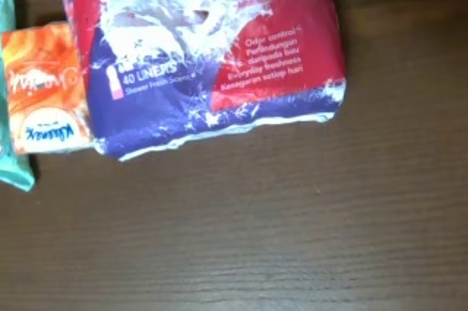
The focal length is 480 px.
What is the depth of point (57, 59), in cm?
27.1
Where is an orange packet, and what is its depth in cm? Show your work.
Location: (48, 116)
Edges: (33, 28), (54, 150)
Span in pixels = √((54 − 33)² + (150 − 28)²) = 124 px
Real span ≈ 7.2 cm
Depth = focal length × real span / span in pixels = 480 × 7.2 / 124 = 27.9 cm
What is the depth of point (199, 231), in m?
0.290
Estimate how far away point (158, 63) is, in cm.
22.2
